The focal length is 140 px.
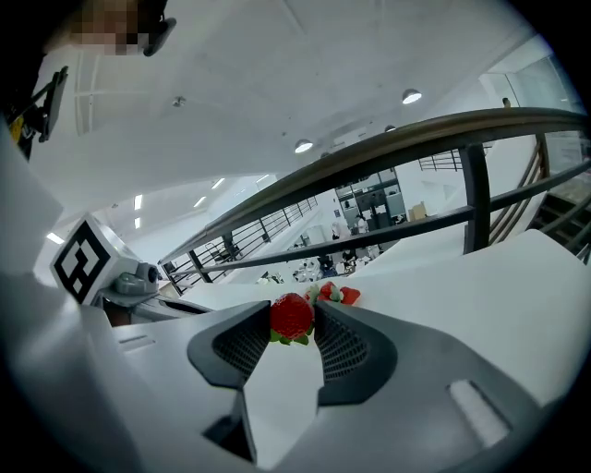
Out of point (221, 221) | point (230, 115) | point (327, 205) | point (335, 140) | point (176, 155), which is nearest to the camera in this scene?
point (221, 221)

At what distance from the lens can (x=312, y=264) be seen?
5.525 m

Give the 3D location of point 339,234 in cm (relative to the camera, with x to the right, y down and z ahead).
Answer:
(241.3, 8.8, 747.0)

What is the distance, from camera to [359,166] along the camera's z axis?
273mm

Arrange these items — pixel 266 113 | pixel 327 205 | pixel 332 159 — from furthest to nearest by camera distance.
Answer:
pixel 327 205 > pixel 266 113 > pixel 332 159

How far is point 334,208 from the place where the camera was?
7294 mm

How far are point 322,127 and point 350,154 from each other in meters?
5.645

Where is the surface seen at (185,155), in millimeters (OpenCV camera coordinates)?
(-2134, -1488, 2068)

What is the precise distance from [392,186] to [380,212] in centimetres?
154.8

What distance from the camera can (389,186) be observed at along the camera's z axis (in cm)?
619.4

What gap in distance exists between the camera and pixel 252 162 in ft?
12.080

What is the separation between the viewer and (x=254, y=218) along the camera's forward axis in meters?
0.459

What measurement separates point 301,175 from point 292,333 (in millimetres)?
321

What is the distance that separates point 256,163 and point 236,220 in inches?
157.88

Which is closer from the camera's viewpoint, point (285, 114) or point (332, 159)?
point (332, 159)

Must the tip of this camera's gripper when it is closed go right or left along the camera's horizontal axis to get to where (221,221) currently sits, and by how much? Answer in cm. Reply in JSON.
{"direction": "left", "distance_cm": 29.6}

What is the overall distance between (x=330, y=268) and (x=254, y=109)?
5619 mm

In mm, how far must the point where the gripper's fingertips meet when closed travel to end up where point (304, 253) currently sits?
335

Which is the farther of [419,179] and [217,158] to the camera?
[419,179]

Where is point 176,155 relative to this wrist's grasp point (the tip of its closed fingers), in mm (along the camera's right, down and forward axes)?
(-2206, -1488, 1819)

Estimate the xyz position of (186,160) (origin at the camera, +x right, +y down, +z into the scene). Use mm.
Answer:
(-2121, -1402, 2106)

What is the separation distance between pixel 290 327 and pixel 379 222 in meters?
8.338

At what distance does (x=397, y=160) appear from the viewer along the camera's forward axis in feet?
0.778

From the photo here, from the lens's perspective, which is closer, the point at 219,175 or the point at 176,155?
the point at 176,155

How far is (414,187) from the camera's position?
217.72 inches

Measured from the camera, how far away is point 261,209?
16.58 inches
